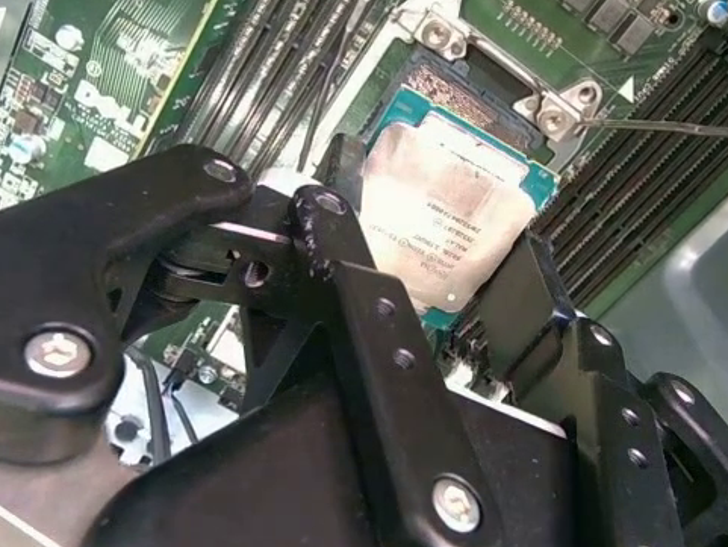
Query: Taking the spot at [114, 31] as the closer one, how much farther is the spot at [135, 381]? Report lengths in metres. Leave out the unit.
Result: 0.092
Query: Please give distance of the spot at [235, 223] from the spot at [52, 152]. Report lengths in metres. Leave out the unit.
Result: 0.150
Query: How much is the distance from the spot at [108, 458] to the spot at [460, 75]? Report lengths in metres. Leave out the unit.
Result: 0.158
Query: Compute the depth of the spot at [52, 152] in camera coordinates. Report lengths in metres. Leave out the unit.
Result: 0.220
Query: Depth estimate for the spot at [282, 375], please. Report lengths in metres. Leave out the unit.
Result: 0.099
Query: In this picture, how far from the camera is the spot at [460, 75]? Report lengths in metres. Leave out the unit.
Result: 0.187
